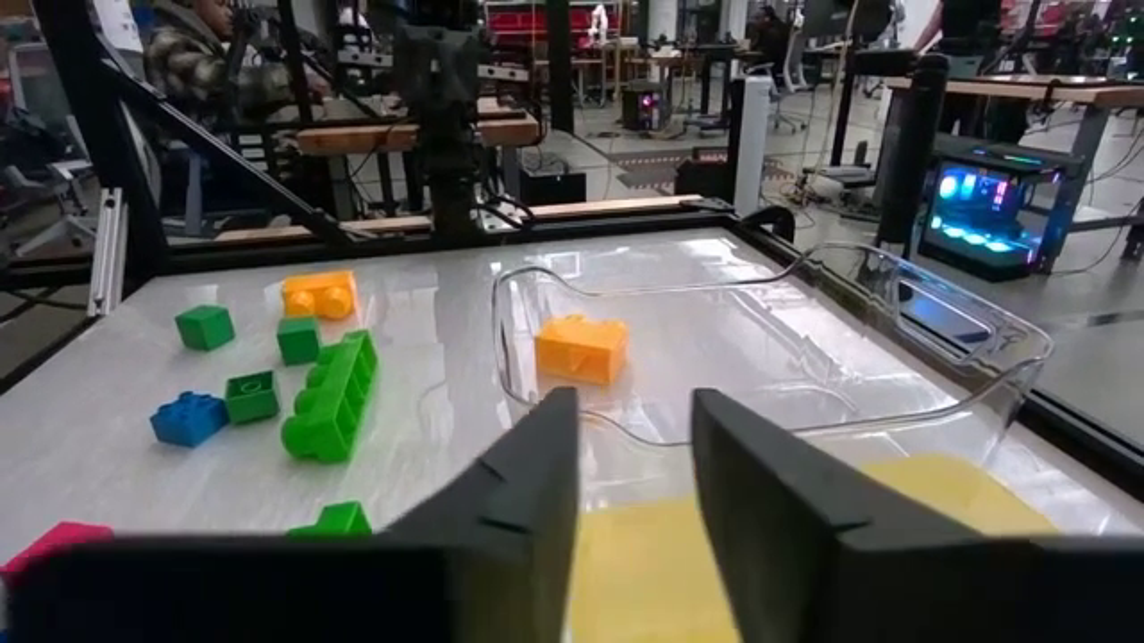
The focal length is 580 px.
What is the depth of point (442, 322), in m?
0.54
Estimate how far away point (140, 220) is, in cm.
70.2
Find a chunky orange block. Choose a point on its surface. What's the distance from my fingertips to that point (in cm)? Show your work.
Where the fingertips would meet: pixel (629, 421), depth ~ 10.9 cm
Chunky orange block: pixel (581, 347), depth ~ 43.9 cm
Forward = object depth - fingertip depth = 43.9 - 10.9 = 33.0 cm
Right of the fingertips ~ -0.4 cm
Down from the fingertips ~ 0.0 cm
Total distance = sqrt(forward**2 + right**2 + down**2) = sqrt(33.0**2 + (-0.4)**2 + 0.0**2) = 33.0 cm
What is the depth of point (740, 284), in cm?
61.1
